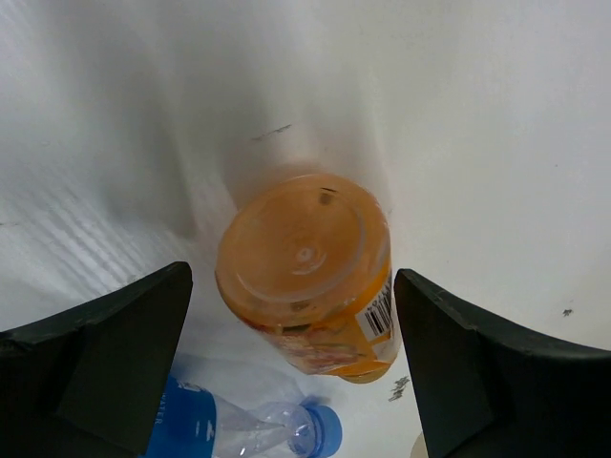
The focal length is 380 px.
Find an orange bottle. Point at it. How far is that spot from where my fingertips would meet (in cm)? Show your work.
Where the fingertips would meet: at (290, 274), depth ≈ 14.9 cm
Orange bottle: at (304, 271), depth ≈ 13.0 cm
Forward = object depth - fingertip depth = 13.0 - 14.9 = -1.9 cm
Right of the fingertips ≈ 0.6 cm
Down from the fingertips ≈ -0.3 cm
Distance = √(forward² + right² + down²) = √((-1.9)² + 0.6² + (-0.3)²) = 2.0 cm
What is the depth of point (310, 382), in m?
0.25
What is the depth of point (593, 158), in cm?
22.5
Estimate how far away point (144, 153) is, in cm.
13.5
